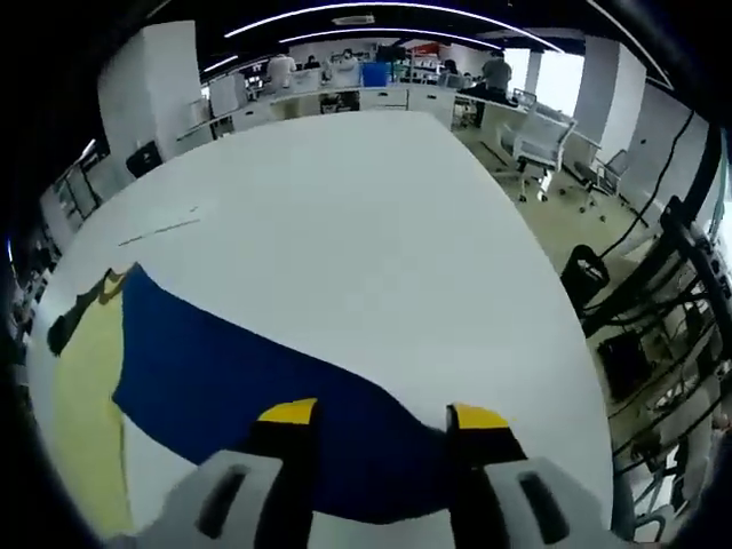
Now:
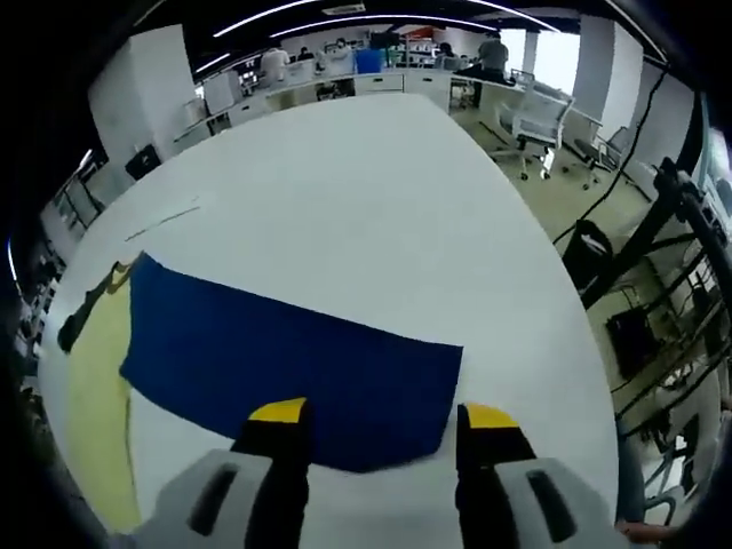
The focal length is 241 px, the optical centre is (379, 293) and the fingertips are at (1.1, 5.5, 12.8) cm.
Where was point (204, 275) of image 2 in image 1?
[200, 299]
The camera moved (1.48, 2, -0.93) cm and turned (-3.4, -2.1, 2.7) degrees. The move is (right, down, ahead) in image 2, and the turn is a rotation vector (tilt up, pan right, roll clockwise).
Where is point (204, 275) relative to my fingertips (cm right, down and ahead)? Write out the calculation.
Match in image 1: (200, 299)
Lens distortion: too large to triangulate
Estimated depth: about 20.3 cm
Right of the camera: about -18.3 cm
Down from the camera: about -1.9 cm
From the fingertips = (right, down, depth) - fingertips = (-18.3, -1.9, 20.3) - (1.1, 5.5, 12.8) = (-19.4, -7.4, 7.5) cm
Between the fingers? no
